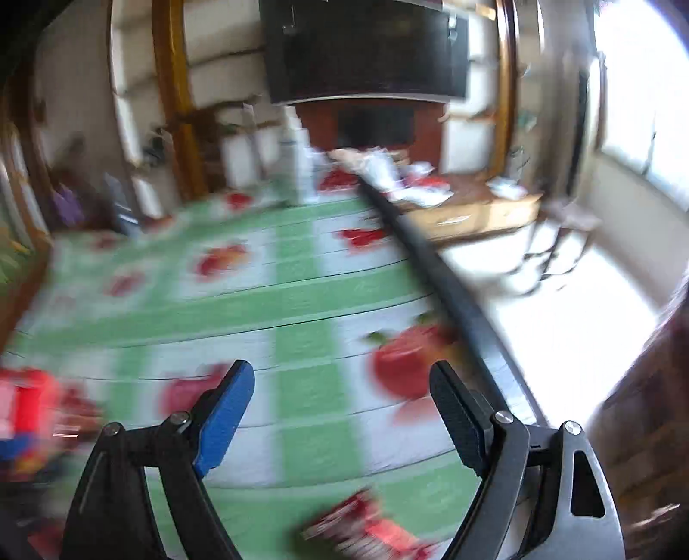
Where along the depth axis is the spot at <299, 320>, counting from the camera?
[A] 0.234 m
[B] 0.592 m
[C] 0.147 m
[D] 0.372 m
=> A
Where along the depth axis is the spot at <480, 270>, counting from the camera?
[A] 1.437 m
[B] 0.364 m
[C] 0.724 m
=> A
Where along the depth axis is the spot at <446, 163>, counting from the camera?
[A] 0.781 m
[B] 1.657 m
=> B
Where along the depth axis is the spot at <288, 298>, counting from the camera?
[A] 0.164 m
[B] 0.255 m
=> B
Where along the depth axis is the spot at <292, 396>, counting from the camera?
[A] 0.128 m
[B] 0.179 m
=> B
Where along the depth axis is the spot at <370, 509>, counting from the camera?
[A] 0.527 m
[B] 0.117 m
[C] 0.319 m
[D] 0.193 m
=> B
